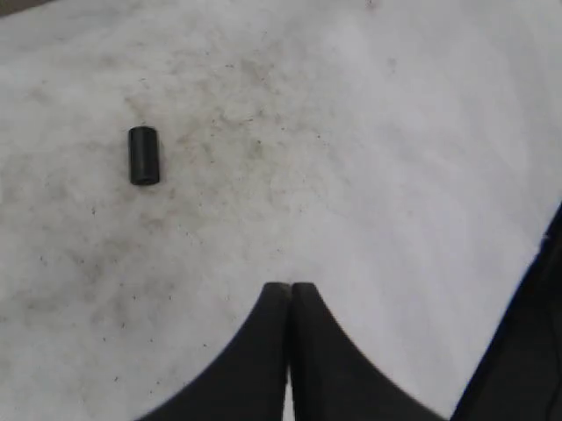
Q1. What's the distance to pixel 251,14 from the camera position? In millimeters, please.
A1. Along the camera's viewing axis, pixel 251,14 is 317 mm out.

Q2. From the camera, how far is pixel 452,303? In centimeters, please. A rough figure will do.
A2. The camera is separated from pixel 452,303 by 33 cm.

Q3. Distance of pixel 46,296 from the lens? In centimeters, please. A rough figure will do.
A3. Pixel 46,296 has a depth from the camera of 22 cm.

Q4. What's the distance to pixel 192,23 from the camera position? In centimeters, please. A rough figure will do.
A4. Measured from the camera, pixel 192,23 is 29 cm away.

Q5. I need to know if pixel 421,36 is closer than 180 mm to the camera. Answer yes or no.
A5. no

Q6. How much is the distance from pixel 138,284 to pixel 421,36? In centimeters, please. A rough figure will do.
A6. Pixel 421,36 lies at a distance from pixel 138,284 of about 32 cm.

